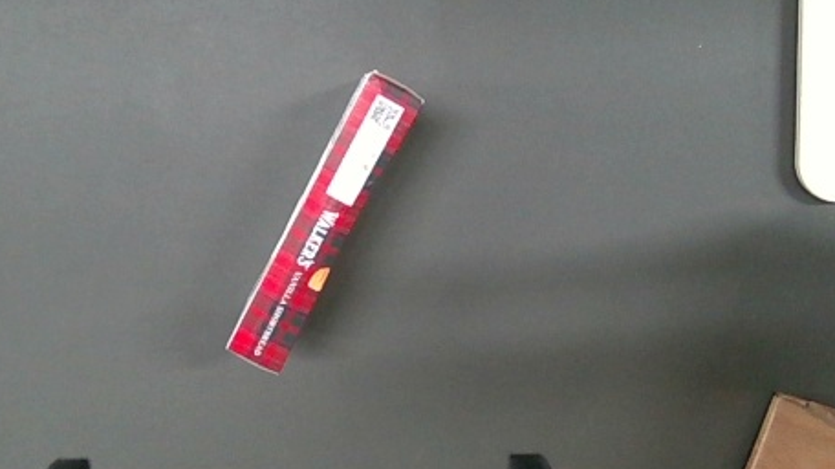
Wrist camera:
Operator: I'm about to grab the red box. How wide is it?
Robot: ~4.0cm
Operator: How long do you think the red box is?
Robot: ~21.3cm
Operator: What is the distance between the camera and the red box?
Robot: ~45.8cm
